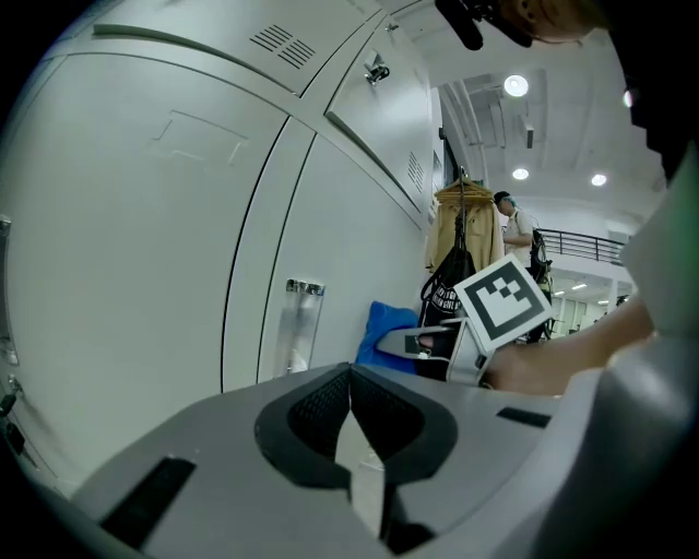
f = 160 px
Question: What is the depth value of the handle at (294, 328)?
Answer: Roughly 14.8 centimetres.

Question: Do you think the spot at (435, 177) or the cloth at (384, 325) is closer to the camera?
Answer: The cloth at (384, 325).

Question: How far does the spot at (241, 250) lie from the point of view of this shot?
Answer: Roughly 10.8 centimetres.

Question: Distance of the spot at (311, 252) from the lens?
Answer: Roughly 15.1 centimetres.

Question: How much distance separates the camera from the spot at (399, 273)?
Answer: Roughly 27.2 centimetres.

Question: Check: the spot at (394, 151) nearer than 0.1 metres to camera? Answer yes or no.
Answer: No.

